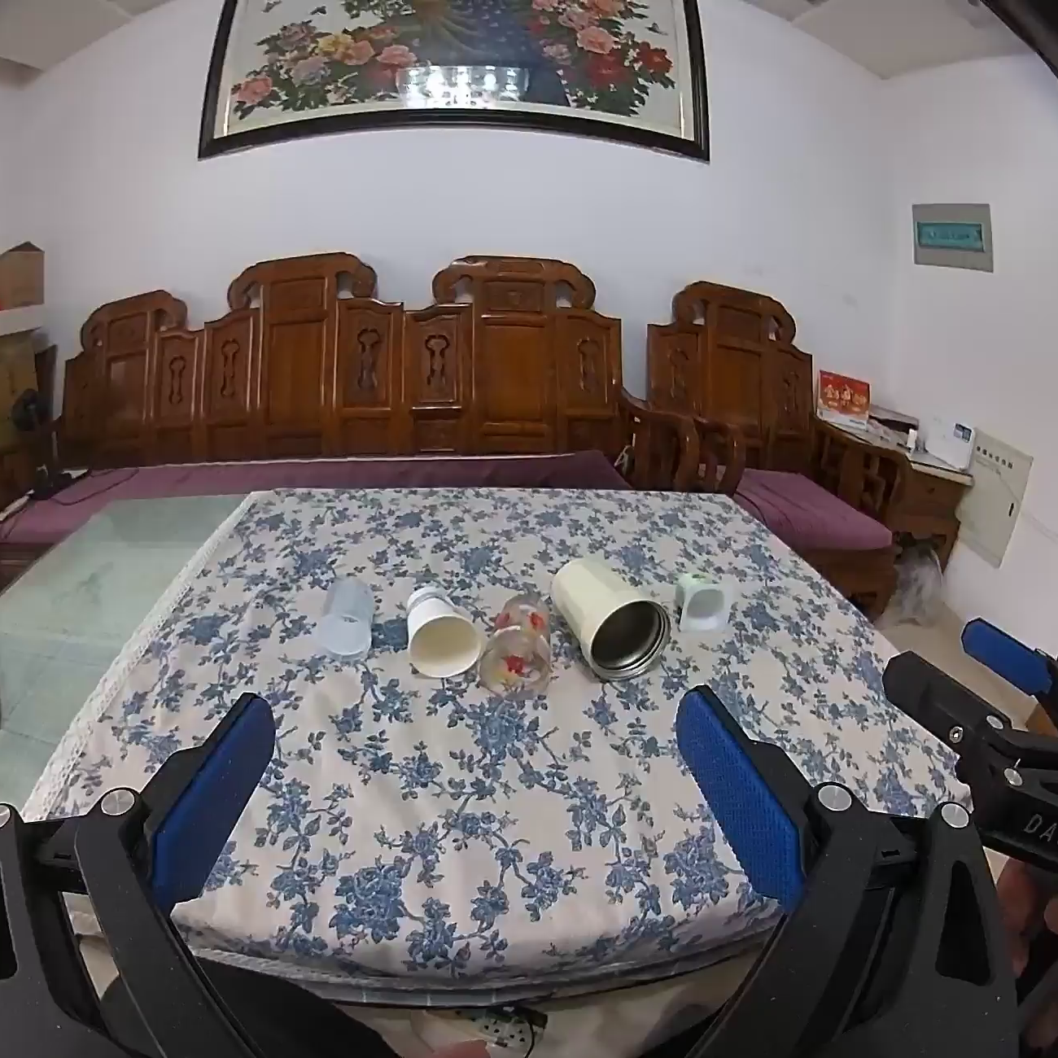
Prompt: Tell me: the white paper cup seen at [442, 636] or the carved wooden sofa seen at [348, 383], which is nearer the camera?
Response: The white paper cup.

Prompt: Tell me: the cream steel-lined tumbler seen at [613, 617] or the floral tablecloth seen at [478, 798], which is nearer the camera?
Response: The floral tablecloth.

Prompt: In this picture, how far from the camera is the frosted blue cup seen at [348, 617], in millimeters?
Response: Estimated at 485 millimeters.

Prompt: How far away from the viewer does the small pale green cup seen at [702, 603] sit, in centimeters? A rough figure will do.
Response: Depth: 54 centimeters.

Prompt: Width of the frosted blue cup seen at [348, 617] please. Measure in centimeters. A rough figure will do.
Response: Looks like 5 centimeters.

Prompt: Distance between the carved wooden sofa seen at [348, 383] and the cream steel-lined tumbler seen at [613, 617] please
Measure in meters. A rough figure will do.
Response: About 1.29 meters.

